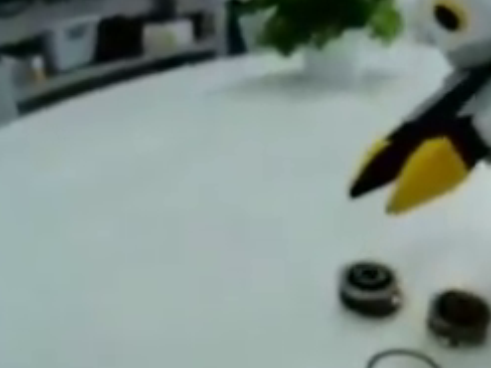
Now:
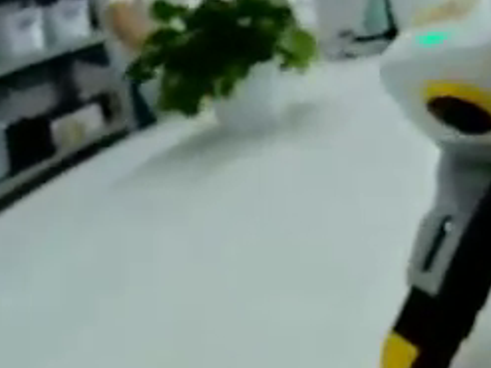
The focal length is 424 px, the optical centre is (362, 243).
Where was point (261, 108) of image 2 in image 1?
[345, 67]
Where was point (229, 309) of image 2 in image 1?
[291, 186]
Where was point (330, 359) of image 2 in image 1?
[349, 223]
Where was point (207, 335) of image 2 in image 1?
[273, 196]
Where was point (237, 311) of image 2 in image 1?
[296, 188]
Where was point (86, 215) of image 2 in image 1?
[181, 110]
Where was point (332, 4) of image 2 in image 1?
out of view
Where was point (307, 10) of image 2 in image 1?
out of view
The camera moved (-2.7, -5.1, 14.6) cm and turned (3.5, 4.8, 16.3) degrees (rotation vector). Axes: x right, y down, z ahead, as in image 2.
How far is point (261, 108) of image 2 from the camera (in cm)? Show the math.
In image 1: (345, 67)
Lens distortion: too large to triangulate
Depth by eye ≈ 74.9 cm
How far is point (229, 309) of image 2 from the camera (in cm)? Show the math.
In image 1: (291, 186)
Lens distortion: too large to triangulate
Depth by eye ≈ 28.6 cm
